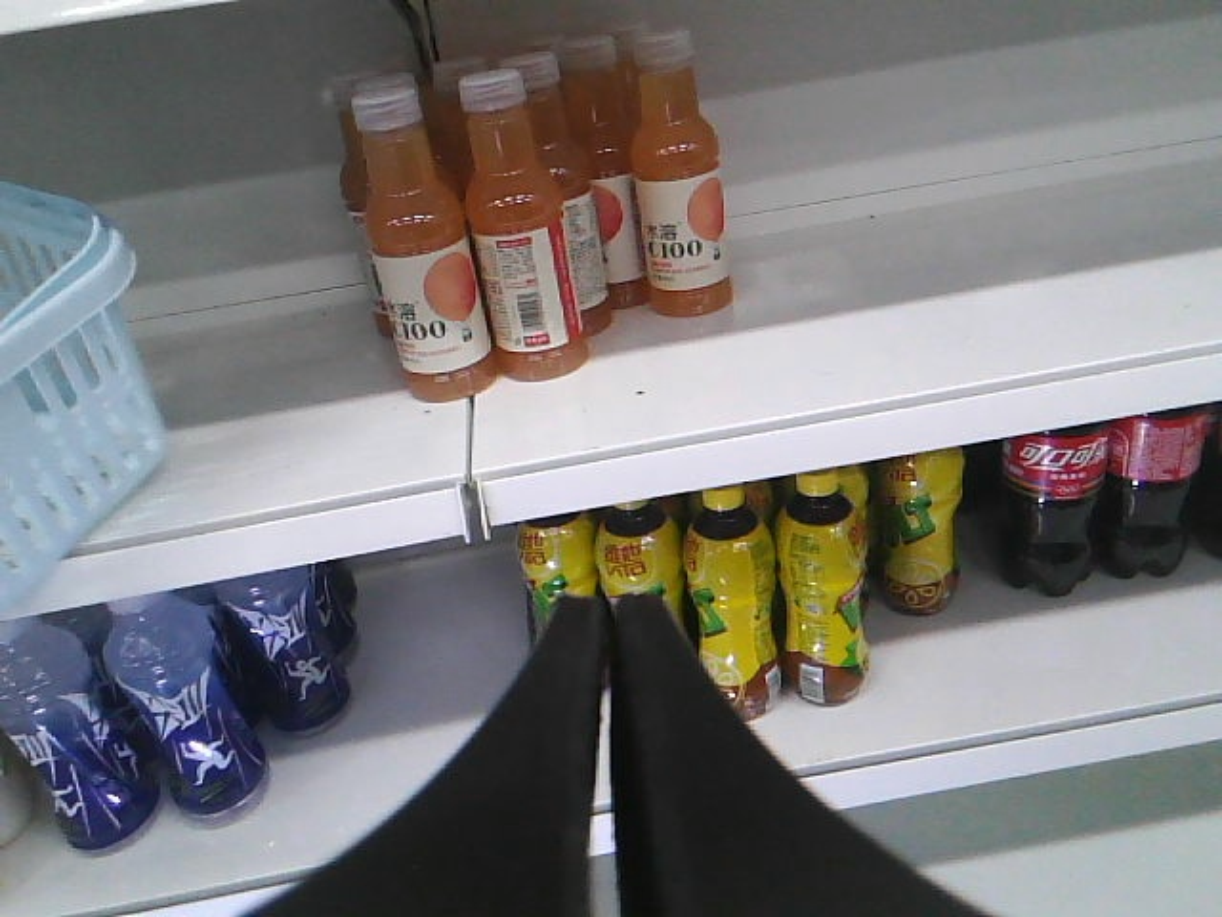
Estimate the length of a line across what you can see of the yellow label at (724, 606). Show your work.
Physical size: about 5.4 cm
Edges: (698, 608), (770, 603)
Size in pixels = sqrt((770 - 698)^2 + (608 - 603)^2) = 72 px
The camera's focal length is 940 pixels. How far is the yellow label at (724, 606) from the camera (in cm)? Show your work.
Distance from the camera = focal length * physical size / size in pixels = 940 * 5.4 / 72 = 70.5 cm
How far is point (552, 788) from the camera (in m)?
0.07
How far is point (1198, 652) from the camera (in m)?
0.75
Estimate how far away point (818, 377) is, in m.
0.60
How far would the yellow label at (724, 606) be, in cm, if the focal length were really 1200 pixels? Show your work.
Distance from the camera = focal length * physical size / size in pixels = 1200 * 5.4 / 72 = 90.0 cm
